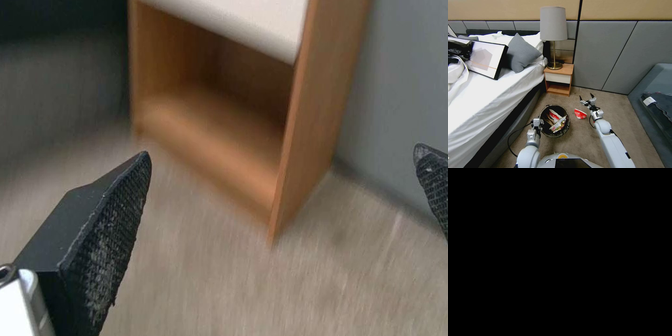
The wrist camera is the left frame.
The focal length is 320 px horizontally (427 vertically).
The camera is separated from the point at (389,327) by 376 mm.
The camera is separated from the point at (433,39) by 533 mm.
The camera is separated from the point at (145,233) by 475 mm.
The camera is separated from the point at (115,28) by 697 mm.
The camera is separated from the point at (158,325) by 372 mm.
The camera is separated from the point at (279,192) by 463 mm.
